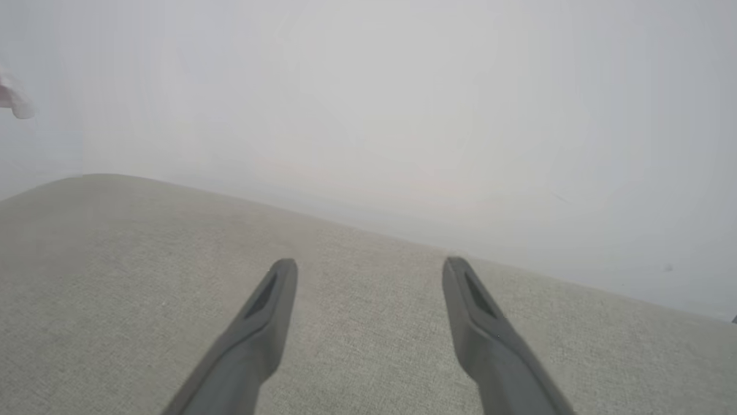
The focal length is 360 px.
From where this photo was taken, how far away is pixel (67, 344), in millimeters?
Looks like 255 mm.
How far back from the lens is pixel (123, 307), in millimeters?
About 287 mm from the camera.
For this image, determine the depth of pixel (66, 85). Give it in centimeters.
Depth: 67.1 cm.
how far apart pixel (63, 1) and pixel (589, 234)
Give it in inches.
About 35.4 in.
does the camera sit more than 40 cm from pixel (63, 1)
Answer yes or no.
Yes
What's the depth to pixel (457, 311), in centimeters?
About 8.9 cm.
